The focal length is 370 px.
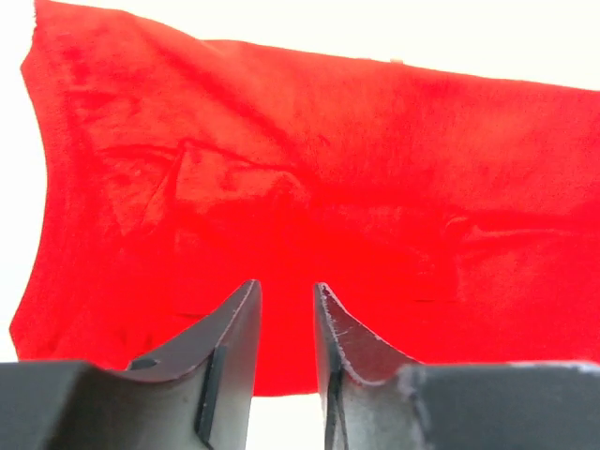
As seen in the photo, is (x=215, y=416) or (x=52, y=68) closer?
(x=215, y=416)

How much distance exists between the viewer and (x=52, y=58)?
212 millimetres

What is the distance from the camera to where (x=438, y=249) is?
0.708ft

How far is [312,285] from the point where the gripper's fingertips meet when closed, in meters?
0.067

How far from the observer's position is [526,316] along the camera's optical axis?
216 millimetres

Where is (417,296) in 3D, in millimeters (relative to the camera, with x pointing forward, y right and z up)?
(213, 65, -40)

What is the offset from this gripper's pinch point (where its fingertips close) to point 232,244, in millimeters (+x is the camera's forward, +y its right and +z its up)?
(64, -35, 15)

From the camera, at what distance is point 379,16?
22.0 centimetres

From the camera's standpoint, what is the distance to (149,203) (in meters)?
0.212

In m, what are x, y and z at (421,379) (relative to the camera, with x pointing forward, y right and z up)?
(0.033, 0.010, -0.014)

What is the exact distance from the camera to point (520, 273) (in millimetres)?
219

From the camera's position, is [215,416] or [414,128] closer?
[215,416]

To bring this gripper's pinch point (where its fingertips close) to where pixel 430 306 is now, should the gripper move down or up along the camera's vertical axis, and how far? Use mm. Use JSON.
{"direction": "down", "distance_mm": 21}

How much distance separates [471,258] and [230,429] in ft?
0.588

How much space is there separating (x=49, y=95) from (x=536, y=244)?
30.3cm

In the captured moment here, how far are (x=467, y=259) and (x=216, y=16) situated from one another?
8.17 inches

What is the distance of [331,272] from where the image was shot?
0.214 metres

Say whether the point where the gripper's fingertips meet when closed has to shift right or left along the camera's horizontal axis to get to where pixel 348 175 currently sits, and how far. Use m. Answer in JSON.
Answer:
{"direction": "right", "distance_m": 0.033}

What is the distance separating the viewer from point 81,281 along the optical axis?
0.202 m

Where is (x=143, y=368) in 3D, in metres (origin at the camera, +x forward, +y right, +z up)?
(0.066, -0.029, -0.026)

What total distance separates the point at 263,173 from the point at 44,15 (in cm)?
15.6

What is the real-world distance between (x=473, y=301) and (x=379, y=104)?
13.0 cm

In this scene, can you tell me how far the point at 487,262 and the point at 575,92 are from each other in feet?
0.393

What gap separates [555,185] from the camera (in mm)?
219

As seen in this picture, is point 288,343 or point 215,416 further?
point 288,343
